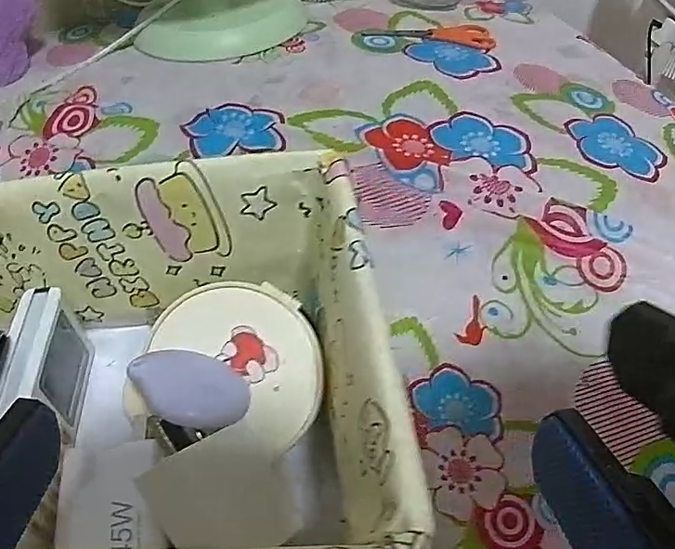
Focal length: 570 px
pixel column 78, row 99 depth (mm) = 424
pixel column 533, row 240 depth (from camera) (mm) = 320
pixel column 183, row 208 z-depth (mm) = 213
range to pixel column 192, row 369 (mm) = 197
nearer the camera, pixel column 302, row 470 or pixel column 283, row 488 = pixel column 283, row 488
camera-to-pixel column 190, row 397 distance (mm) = 187
